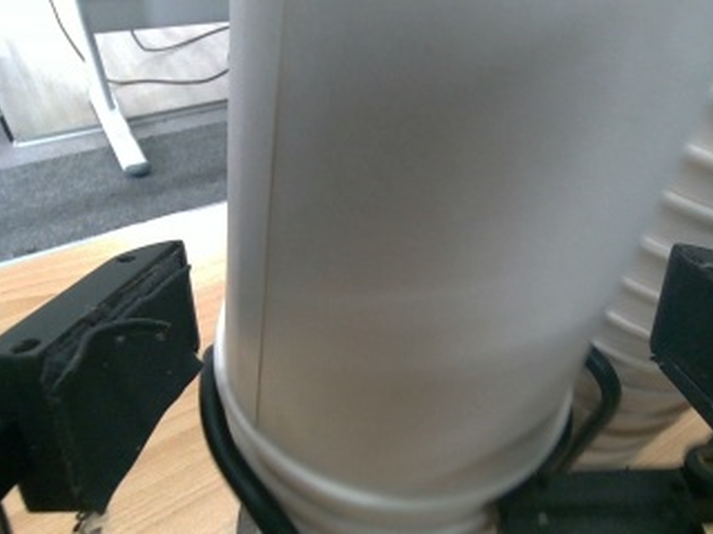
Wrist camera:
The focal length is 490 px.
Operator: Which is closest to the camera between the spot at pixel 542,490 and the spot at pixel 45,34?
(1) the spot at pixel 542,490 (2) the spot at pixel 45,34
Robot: (1) the spot at pixel 542,490
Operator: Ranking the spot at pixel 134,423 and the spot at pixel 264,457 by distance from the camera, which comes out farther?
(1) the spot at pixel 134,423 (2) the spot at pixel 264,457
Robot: (2) the spot at pixel 264,457
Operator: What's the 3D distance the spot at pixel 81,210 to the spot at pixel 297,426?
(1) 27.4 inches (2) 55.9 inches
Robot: (2) 55.9 inches
